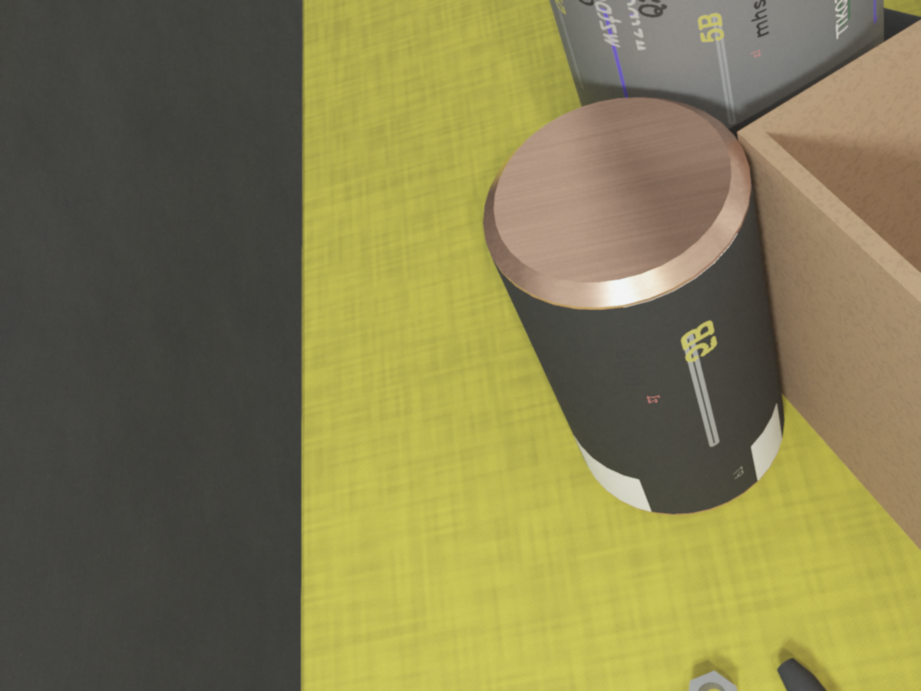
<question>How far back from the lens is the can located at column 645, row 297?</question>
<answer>252mm</answer>
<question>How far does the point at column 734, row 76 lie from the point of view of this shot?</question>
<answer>276mm</answer>
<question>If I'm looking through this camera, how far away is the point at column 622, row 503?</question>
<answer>356mm</answer>
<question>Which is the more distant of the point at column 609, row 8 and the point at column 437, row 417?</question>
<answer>the point at column 437, row 417</answer>
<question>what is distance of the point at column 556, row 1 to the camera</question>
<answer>290mm</answer>
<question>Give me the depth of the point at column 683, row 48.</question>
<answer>271mm</answer>
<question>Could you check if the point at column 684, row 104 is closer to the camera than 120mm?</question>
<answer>no</answer>
